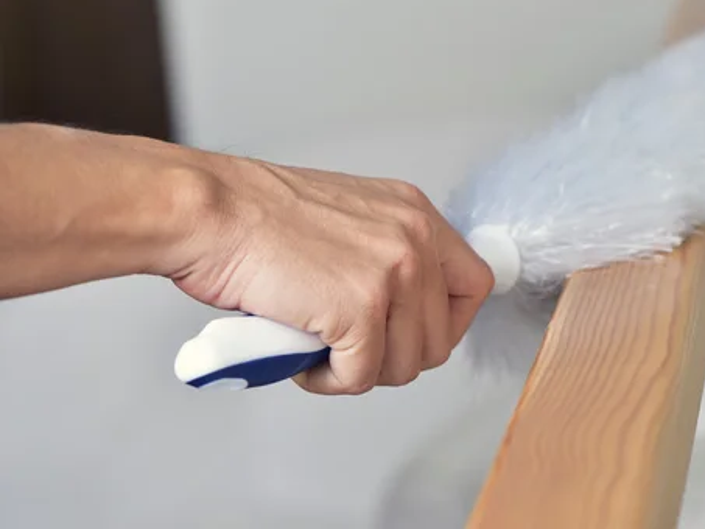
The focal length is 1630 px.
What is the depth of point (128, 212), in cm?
68.2
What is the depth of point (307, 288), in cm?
71.1
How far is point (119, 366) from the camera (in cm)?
110.3
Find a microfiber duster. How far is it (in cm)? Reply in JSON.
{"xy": [643, 179], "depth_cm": 82.3}
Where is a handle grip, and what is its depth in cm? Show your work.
Pixel: (293, 346)
Endpoints: (178, 377), (517, 249)
Span in pixels = √((517 − 178)² + (377 − 249)²) = 362 px
Real span ≈ 15.5 cm
Depth = focal length × real span / span in pixels = 1630 × 15.5 / 362 = 69.8 cm
